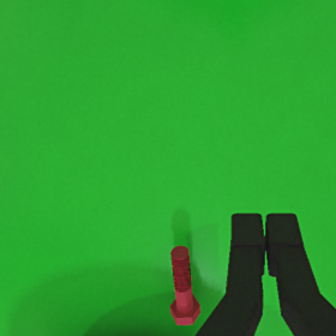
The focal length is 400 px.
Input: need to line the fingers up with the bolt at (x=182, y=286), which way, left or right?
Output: left
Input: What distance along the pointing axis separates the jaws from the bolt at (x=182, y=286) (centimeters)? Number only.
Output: 10.0
